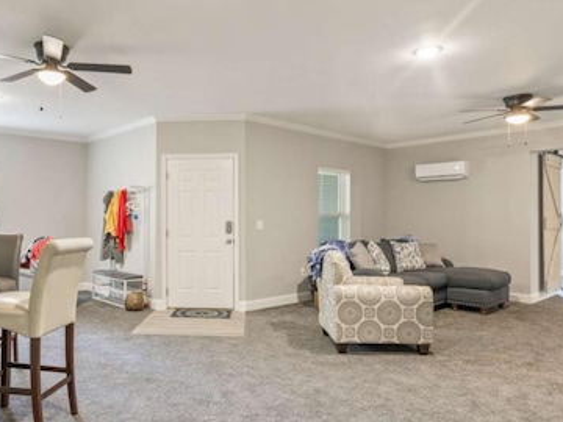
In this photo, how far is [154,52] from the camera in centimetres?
347

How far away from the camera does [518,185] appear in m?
7.08

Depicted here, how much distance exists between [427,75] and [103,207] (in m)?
4.61

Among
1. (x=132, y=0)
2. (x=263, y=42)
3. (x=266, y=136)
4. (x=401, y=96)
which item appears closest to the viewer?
(x=132, y=0)

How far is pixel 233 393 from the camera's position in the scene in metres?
3.10

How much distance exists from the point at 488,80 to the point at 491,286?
2696 millimetres

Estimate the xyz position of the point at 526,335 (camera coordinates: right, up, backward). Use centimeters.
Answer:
(242, -126, -515)

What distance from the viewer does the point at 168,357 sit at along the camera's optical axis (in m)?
3.76

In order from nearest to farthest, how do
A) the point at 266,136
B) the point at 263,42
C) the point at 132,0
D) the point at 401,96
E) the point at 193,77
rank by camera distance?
the point at 132,0
the point at 263,42
the point at 193,77
the point at 401,96
the point at 266,136

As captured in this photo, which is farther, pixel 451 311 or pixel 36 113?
pixel 451 311

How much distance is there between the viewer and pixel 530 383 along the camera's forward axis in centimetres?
366

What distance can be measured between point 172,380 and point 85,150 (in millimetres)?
4965

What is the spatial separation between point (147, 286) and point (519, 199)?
17.5ft

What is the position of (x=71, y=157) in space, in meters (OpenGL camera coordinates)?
(-3.37, 0.87, -6.81)

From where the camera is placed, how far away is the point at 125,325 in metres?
4.75

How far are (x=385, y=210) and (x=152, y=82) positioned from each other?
208 inches

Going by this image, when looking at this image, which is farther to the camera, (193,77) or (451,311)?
(451,311)

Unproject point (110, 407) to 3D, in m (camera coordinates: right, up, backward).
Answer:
(-1.08, -1.24, -2.72)

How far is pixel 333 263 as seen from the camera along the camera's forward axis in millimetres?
4350

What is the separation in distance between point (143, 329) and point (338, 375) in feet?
7.07

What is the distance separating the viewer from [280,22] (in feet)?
10.1

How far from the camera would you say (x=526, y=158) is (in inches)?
276

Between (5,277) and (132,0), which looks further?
(5,277)
